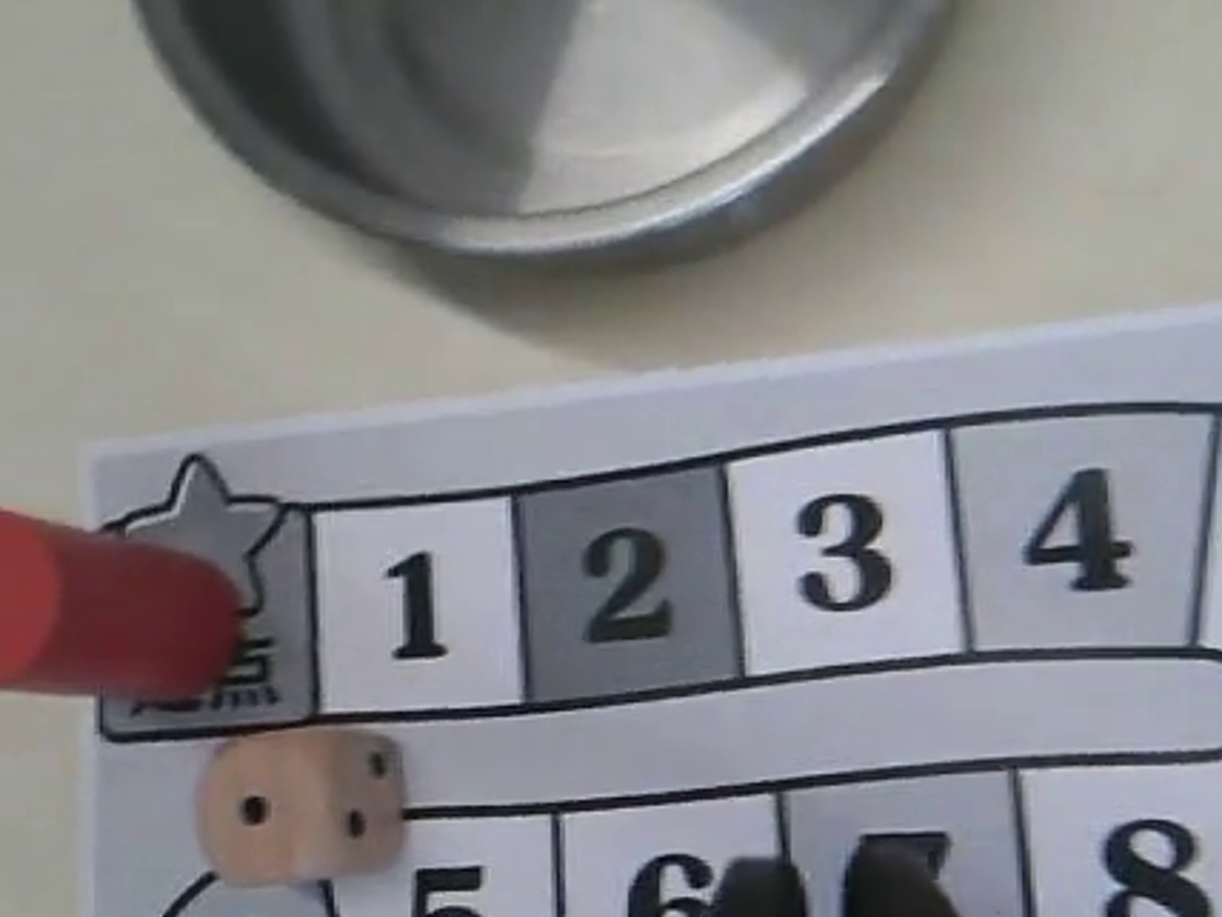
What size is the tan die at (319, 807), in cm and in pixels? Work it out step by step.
Real size ~ 3.8 cm
Edges: (198, 807), (401, 807)
Apparent size = 401 - 198 = 203 px
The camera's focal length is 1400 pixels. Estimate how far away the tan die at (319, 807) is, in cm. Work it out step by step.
Depth = focal length * real size / apparent size = 1400 * 3.8 / 203 = 26.2 cm
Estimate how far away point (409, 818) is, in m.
0.29
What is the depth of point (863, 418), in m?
0.28
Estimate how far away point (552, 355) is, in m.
0.30
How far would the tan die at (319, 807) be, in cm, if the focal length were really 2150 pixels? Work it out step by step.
Depth = focal length * real size / apparent size = 2150 * 3.8 / 203 = 40.2 cm
